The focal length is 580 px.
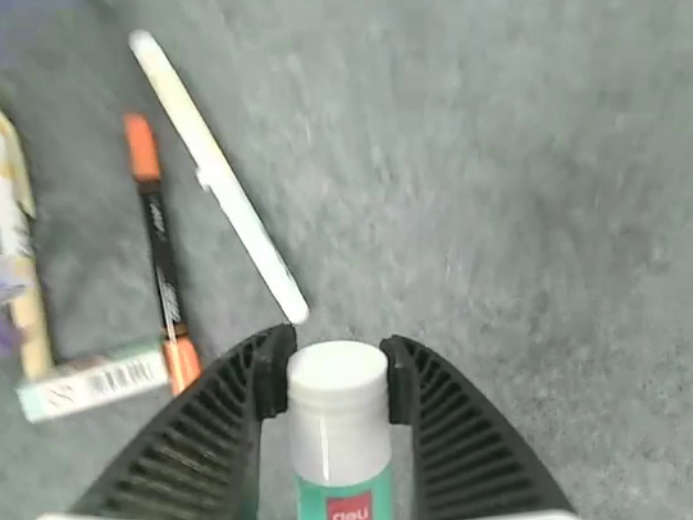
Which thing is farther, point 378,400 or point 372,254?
point 372,254

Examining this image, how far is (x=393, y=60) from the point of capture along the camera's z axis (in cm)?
28.2

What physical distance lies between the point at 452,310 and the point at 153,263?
0.147 metres

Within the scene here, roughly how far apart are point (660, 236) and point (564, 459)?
0.128 metres

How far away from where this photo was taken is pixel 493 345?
0.294 m

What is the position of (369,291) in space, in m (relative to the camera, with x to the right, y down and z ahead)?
(0.012, 0.016, 0.287)

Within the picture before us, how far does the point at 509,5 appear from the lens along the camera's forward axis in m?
0.284

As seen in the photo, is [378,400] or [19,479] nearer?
[378,400]

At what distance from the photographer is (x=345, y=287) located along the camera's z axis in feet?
0.939

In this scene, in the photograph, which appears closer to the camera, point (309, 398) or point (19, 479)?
point (309, 398)

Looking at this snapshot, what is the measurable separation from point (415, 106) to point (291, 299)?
0.369 feet

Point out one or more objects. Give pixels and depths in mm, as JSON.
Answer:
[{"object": "white pen", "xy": [217, 178], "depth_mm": 269}, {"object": "glue stick", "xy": [340, 448], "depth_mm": 116}]

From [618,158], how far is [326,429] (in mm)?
246

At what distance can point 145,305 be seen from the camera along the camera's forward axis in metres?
0.278

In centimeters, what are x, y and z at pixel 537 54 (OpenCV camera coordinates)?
(9.6, -10.4, 28.7)

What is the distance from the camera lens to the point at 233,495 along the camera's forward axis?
8.3cm

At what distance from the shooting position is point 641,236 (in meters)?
0.298

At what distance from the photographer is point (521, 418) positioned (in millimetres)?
297
